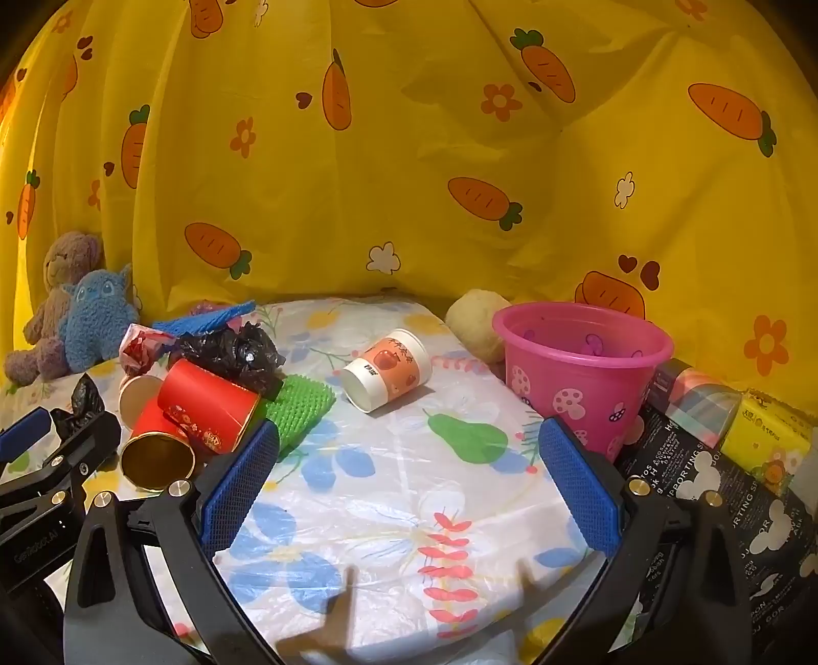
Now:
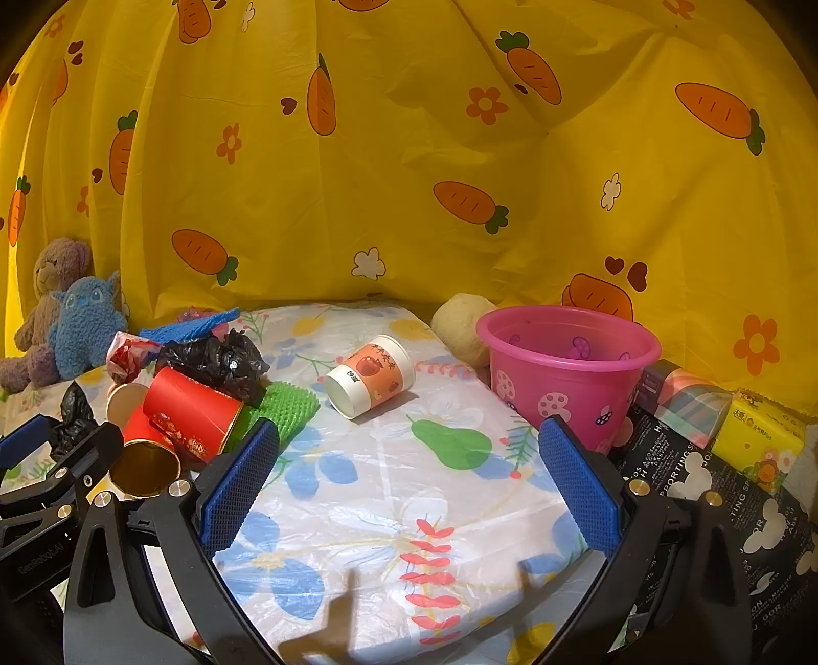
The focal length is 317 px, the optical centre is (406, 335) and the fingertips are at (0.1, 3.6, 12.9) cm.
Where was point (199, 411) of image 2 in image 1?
[215, 403]
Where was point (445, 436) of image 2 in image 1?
[461, 430]
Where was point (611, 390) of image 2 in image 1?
[624, 387]
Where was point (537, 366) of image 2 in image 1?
[552, 361]
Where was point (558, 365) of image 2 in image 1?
[573, 361]
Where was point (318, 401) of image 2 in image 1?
[334, 395]
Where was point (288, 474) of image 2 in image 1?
[304, 468]
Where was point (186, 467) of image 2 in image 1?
[200, 460]
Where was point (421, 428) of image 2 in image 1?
[437, 422]
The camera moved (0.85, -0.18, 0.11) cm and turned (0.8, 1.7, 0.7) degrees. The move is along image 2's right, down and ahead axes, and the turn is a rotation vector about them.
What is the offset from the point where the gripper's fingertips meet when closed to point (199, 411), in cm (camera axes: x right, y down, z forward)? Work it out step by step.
Same point in image 1: (215, 403)
Lens distortion: too large to triangulate
Depth ≈ 21.5 cm
Right of the camera ≈ -17.1 cm
Down from the camera ≈ 6.3 cm
Offset = (right, down, depth) - fingertips = (-17.1, 6.3, 21.5) - (0.1, 3.6, 12.9) = (-17.2, 2.7, 8.6) cm
Is that point where the fingertips would close? no
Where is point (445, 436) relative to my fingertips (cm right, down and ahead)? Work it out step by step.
Same point in image 1: (461, 430)
Lens distortion: small
With the camera's turn undone = (461, 430) rotated by (-0.8, -1.7, -0.7) degrees = (453, 434)
Parallax in x = 453 - 445 = 8 px, too small to triangulate
Depth ≈ 29.5 cm
Right of the camera ≈ 3.8 cm
Down from the camera ≈ 9.9 cm
Offset = (right, down, depth) - fingertips = (3.8, 9.9, 29.5) - (0.1, 3.6, 12.9) = (3.7, 6.3, 16.6) cm
Is that point where the fingertips would close? no
